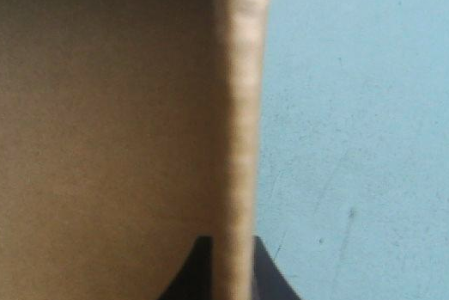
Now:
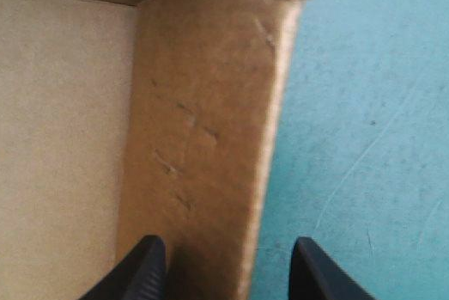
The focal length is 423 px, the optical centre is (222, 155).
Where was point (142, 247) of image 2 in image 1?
on the gripper
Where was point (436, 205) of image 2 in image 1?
[282, 169]
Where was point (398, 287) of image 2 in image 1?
[266, 214]
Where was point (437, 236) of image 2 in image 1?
[284, 186]
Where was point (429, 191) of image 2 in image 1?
[278, 162]
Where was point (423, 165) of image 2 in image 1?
[274, 149]
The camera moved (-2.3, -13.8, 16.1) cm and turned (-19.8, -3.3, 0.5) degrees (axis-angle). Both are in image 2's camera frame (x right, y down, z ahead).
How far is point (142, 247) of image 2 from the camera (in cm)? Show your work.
Same point in image 1: it moves with the camera, so can't triangulate
Estimated depth ≈ 10.8 cm
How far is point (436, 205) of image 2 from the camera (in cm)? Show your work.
Same point in image 1: (282, 169)
Lens distortion: small
Corrected for the turn = (282, 169) rotated by (19.8, 3.3, -0.5) degrees = (311, 17)
Parallax in y = 17 - 205 = -188 px
Pixels from centre = 17 - 155 = -138 px
Depth = (focal length * move down - pixels from centre * move ahead) / parallax = (423 * (-13.8) - (-138) * 16.1) / (-188) = (-5837.4 - (-2221.8)) / (-188) = -3615.6 / (-188) = 19.2 cm
